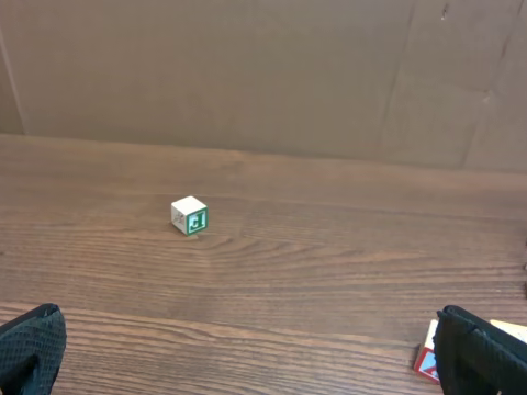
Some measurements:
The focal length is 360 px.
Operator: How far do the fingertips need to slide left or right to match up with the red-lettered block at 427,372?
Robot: Right 0.138 metres.
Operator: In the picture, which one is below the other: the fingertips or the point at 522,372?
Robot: The point at 522,372.
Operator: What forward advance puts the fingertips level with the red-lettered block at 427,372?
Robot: 0.111 metres.
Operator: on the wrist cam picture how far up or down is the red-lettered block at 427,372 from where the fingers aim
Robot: Down 0.163 metres.
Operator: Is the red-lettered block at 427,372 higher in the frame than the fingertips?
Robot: No.
